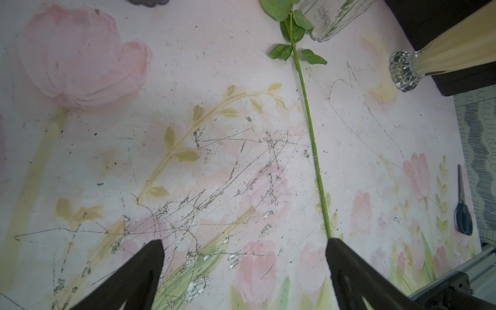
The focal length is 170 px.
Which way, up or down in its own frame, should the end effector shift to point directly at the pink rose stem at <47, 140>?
Up

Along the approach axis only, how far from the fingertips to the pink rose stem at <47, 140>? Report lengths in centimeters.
9.1 cm

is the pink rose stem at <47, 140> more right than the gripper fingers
No

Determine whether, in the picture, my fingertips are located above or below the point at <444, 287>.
Above

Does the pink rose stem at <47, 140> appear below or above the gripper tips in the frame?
Above

